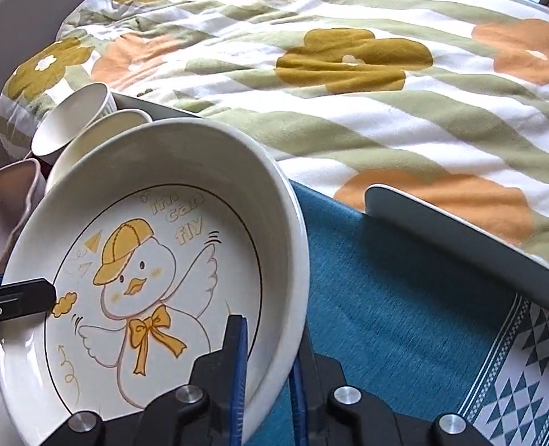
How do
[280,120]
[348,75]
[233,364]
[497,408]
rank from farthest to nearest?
[348,75]
[280,120]
[497,408]
[233,364]

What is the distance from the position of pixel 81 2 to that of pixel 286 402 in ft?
4.946

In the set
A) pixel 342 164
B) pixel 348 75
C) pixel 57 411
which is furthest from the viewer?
pixel 348 75

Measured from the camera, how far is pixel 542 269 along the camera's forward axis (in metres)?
0.150

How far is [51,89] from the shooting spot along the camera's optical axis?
76.8cm

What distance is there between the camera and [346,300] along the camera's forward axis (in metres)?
0.208

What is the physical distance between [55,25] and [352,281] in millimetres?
1420

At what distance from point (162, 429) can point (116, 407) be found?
0.291 feet

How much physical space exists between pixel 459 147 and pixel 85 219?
474 millimetres

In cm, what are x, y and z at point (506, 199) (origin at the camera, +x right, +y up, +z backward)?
(31.6, 3.6, -39.5)

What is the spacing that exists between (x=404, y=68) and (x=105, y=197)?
0.582 m

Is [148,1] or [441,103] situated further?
[148,1]

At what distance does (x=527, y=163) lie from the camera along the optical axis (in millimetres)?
413

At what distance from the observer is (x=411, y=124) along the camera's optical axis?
1.546ft

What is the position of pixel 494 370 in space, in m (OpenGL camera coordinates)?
(0.130, -0.084, -0.160)

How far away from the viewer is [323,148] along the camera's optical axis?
494 millimetres

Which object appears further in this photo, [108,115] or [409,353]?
[108,115]

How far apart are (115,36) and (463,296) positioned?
1118 millimetres

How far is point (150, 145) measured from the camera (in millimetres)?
169

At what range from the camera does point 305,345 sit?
98 millimetres

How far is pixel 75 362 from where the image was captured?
0.468 ft

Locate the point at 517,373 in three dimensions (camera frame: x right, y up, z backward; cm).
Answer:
(14.5, -8.7, -15.4)

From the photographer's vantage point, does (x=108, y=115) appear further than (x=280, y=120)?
No
